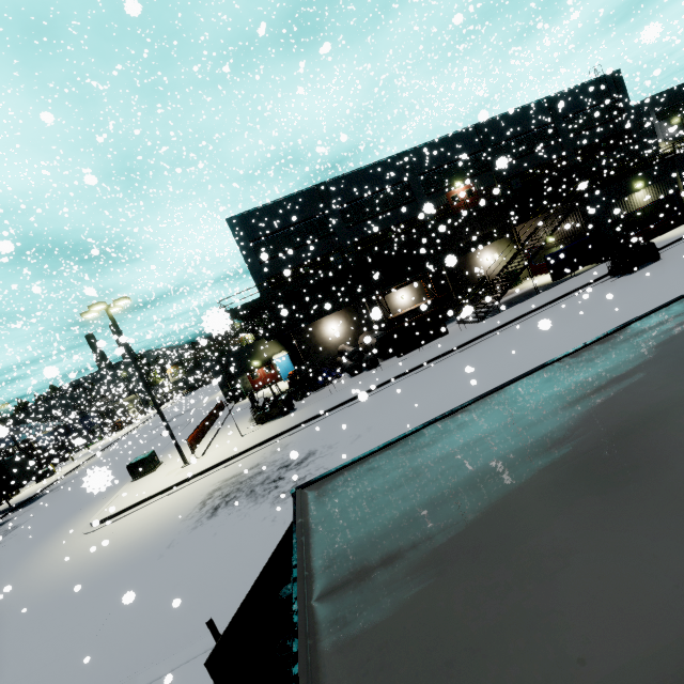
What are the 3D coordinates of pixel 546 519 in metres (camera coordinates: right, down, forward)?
(1.03, 0.89, 1.72)

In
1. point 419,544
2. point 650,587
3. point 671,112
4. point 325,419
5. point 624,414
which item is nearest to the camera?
point 650,587

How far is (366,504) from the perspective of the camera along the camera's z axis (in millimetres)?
2484

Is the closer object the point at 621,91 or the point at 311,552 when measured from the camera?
the point at 311,552

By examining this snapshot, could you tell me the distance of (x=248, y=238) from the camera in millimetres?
28391

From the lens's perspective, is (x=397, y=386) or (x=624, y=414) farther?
(x=397, y=386)

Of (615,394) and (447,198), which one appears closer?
(615,394)

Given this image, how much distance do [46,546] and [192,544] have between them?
1231cm

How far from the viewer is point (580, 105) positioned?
33.3m

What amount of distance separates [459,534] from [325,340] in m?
28.1

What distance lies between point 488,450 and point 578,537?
0.93m

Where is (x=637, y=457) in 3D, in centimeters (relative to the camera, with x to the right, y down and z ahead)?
(160, 63, 185)

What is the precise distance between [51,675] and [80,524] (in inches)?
508

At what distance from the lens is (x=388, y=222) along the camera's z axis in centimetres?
3041

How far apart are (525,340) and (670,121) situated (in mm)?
67380

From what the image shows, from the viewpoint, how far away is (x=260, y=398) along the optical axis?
32.2m

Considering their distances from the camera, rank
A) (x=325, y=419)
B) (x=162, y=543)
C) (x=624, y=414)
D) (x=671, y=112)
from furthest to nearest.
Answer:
(x=671, y=112), (x=325, y=419), (x=162, y=543), (x=624, y=414)

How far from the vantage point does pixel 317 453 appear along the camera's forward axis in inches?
547

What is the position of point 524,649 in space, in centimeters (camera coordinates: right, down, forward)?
(66, 111, 124)

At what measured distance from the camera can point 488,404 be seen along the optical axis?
3.17 metres

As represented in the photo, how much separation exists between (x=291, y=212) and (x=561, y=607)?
100 feet

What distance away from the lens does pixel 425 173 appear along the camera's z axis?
30.8 m

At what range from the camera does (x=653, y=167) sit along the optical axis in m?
25.6
